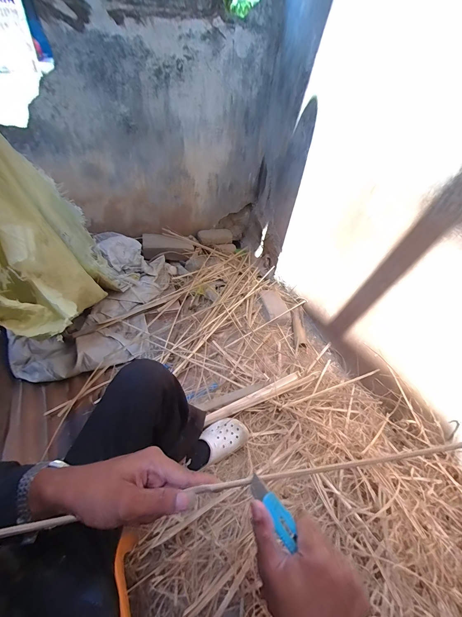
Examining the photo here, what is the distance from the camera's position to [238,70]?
3.706ft

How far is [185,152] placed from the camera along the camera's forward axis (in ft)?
4.186

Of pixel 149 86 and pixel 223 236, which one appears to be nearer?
pixel 149 86

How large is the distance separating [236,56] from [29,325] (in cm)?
128.3

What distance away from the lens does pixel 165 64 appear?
1028 mm

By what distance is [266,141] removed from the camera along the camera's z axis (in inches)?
51.98

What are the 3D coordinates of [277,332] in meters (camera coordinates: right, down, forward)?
(0.220, 0.111, 1.235)

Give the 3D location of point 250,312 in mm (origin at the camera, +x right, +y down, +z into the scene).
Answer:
(94, 17, 1295)

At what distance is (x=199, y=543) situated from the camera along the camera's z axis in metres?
0.634

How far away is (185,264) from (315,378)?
3.039 ft

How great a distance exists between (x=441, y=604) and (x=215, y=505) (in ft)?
1.733

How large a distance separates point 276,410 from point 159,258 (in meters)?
0.944

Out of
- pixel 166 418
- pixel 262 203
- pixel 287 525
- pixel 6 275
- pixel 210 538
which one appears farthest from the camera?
pixel 262 203

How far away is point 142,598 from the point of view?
0.587 m

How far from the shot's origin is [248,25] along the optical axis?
1.027 meters

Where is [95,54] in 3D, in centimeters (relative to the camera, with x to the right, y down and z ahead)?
(-46.7, -87.7, 91.0)

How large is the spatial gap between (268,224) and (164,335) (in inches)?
33.78

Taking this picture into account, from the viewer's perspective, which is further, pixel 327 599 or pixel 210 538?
pixel 210 538

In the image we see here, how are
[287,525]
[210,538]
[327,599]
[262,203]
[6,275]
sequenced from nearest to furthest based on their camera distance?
[327,599], [287,525], [6,275], [210,538], [262,203]

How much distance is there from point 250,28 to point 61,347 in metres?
1.443

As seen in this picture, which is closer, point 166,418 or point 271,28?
point 166,418

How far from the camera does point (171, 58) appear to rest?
1021mm

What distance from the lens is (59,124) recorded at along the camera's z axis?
1007 millimetres
